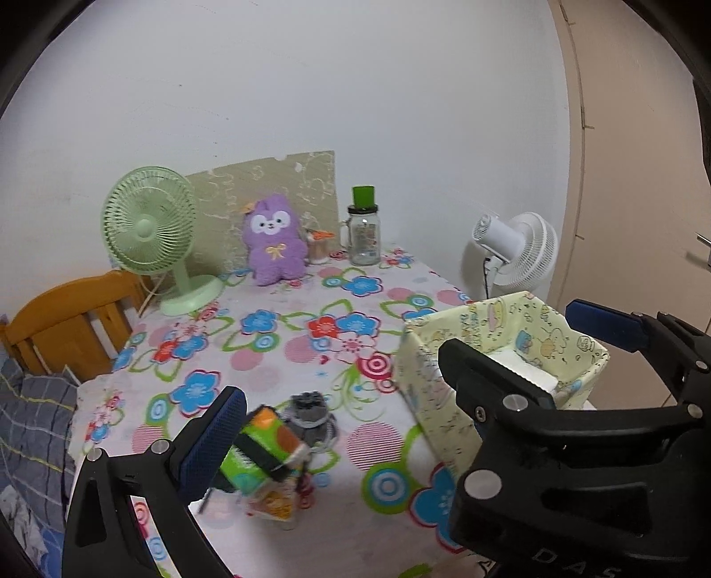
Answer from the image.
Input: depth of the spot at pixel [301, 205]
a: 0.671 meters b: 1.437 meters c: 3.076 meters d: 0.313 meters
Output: a
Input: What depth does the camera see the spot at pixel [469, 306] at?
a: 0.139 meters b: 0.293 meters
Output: b
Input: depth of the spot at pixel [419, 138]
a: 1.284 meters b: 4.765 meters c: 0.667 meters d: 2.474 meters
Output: c
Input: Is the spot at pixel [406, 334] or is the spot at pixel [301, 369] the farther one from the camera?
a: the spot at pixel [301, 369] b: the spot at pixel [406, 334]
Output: a
